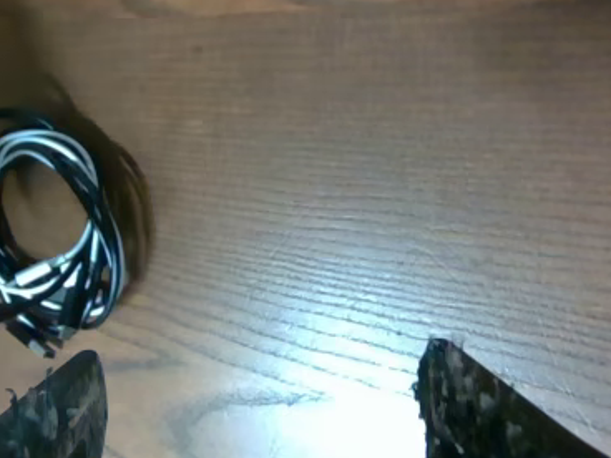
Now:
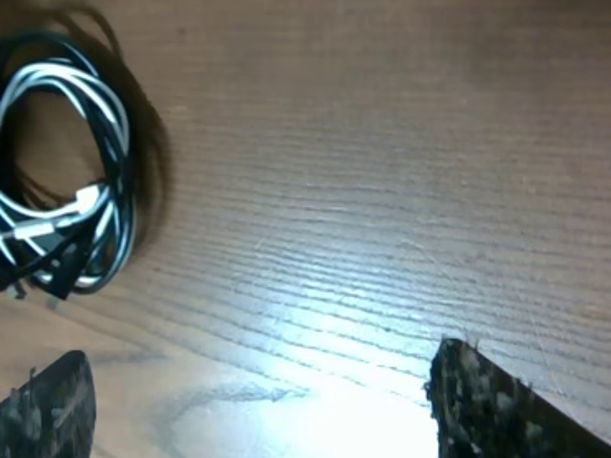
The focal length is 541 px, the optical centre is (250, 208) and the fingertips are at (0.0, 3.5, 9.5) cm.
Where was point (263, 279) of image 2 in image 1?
[278, 286]
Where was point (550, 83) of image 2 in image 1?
[552, 93]
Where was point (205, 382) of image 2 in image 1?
[221, 387]
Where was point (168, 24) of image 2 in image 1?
[184, 42]
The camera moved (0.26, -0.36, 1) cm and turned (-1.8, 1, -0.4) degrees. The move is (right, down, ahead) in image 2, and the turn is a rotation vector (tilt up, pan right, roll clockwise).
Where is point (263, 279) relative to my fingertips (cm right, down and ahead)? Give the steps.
Match in image 1: (278, 286)
Lens distortion: small
Without the rotation = (278, 286) rotated by (1.8, -1, 0.4) degrees = (268, 269)
Parallax in y = 269 − 279 = -10 px
Pixels from centre = 269 − 208 = 61 px
Depth = (focal length × move down − pixels from centre × move ahead) ÷ parallax = (541 × (-0.36) − 61 × 1) ÷ (-10) = (-194.76 − 61) ÷ (-10) = -255.76 ÷ (-10) = 25.6 cm
Right of the camera = (x − centre x) × depth ÷ focal length = (263 − 250) × 25.6 ÷ 541 = 0.6 cm
Down from the camera = (y − centre y) × depth ÷ focal length = (279 − 208) × 25.6 ÷ 541 = 3.4 cm
From the fingertips = (right, down, depth) − fingertips = (0.6, 3.4, 25.6) − (0.0, 3.5, 9.5) = (0.6, -0.1, 16.1) cm
Between the fingers? no
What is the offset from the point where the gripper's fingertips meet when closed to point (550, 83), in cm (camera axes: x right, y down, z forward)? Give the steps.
Match in image 1: (552, 93)
Lens distortion: small
Without the rotation = (552, 93) rotated by (1.8, -1, 0.4) degrees = (543, 78)
Parallax in x = 543 − 550 = -7 px, too small to triangulate
Estimated depth ≈ 19.5 cm
Right of the camera = (x − centre x) × depth ÷ focal length = (550 − 250) × 19.5 ÷ 541 = 10.8 cm
Down from the camera = (y − centre y) × depth ÷ focal length = (83 − 208) × 19.5 ÷ 541 = -4.5 cm
From the fingertips = (right, down, depth) − fingertips = (10.8, -4.5, 19.5) − (0.0, 3.5, 9.5) = (10.8, -8.0, 10.0) cm
Between the fingers? no
